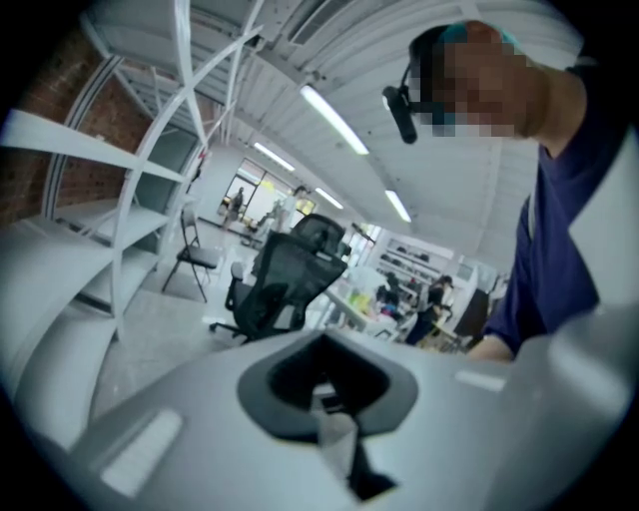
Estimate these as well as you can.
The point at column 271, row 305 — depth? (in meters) Approximately 0.815 meters.
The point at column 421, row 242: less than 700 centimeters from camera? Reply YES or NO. YES
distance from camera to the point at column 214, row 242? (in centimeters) 284.3 centimeters from the camera.
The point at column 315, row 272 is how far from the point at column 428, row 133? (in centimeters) I get 206.0 centimeters.
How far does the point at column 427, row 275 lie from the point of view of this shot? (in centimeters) 330.3 centimeters from the camera.
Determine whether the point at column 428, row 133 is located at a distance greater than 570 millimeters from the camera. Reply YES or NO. YES
